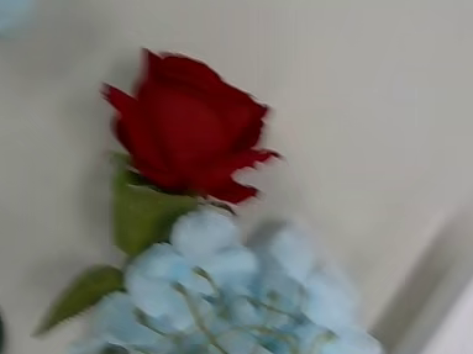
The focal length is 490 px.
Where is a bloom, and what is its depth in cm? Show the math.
Pixel: (178, 123)
Edges: (151, 182), (222, 79)
Span in the image = √((222 − 151)² + (182 − 79)²) = 125 px
Physical span ≈ 6.0 cm
Distance from the camera = focal length × physical span ÷ span in the image = 490 × 6.0 ÷ 125 = 23.5 cm
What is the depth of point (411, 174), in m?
0.306
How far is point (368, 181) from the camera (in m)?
0.303
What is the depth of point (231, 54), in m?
0.275
